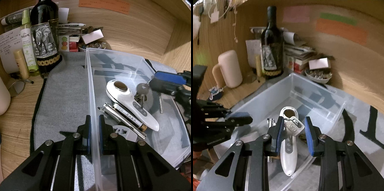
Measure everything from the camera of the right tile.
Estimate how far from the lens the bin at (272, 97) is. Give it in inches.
I'd say 8.8 in.

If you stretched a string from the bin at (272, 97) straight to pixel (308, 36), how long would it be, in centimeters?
Around 30.3 cm.

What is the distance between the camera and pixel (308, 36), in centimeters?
The camera is 32.4 cm from pixel (308, 36).

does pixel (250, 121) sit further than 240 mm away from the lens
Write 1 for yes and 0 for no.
0

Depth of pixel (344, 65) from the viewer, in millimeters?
I'd say 296 mm.

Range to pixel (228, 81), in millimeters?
Approximately 310 mm.

